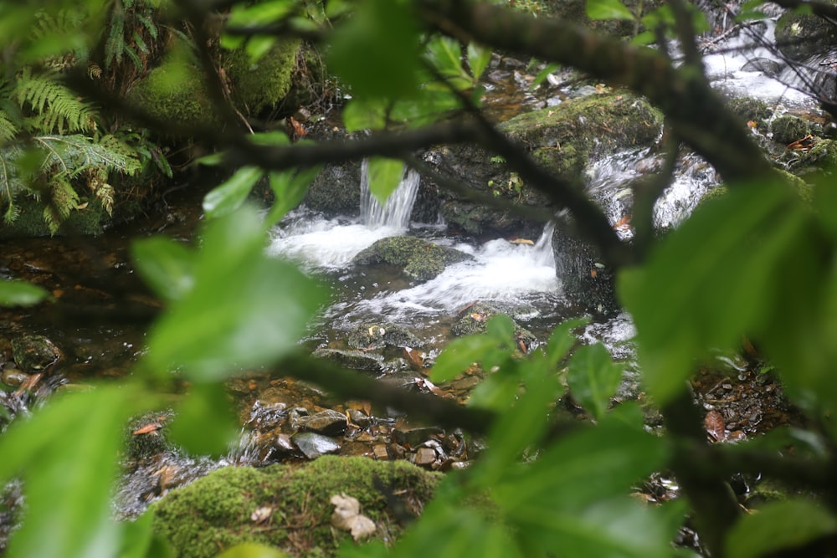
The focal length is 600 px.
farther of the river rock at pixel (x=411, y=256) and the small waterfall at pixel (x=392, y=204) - The small waterfall.
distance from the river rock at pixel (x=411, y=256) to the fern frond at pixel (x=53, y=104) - 1.5 m.
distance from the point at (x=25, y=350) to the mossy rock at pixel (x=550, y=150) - 1.9 m.
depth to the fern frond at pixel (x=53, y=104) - 2.3 m.
